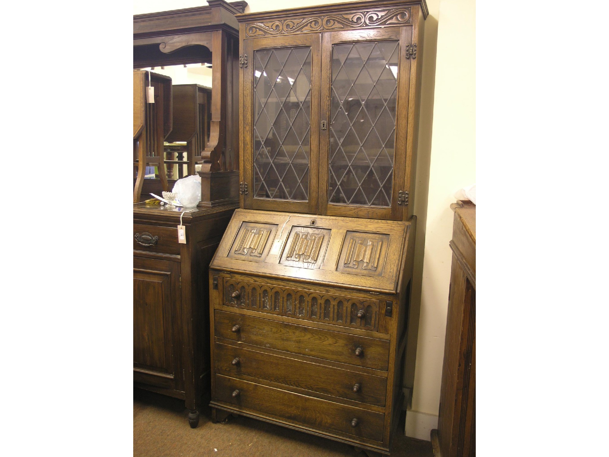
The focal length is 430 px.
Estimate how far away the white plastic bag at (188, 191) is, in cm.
230.3
